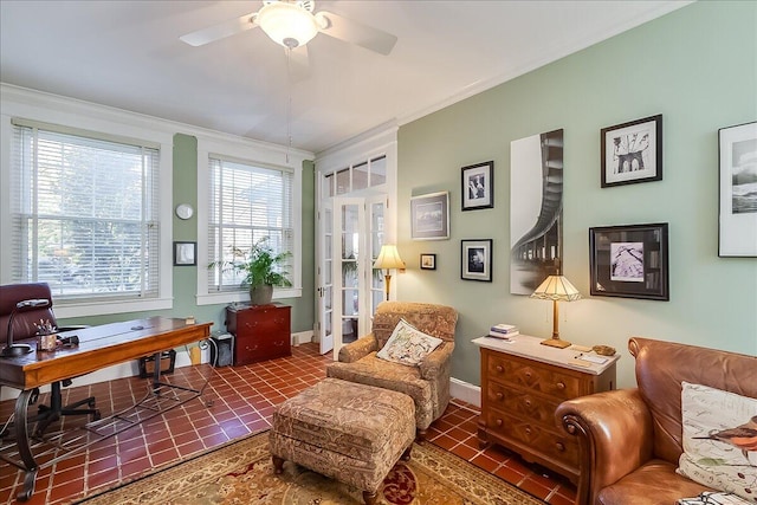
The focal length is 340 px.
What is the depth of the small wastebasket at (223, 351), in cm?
404.7
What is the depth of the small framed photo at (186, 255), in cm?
408.2
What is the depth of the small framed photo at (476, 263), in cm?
302.1
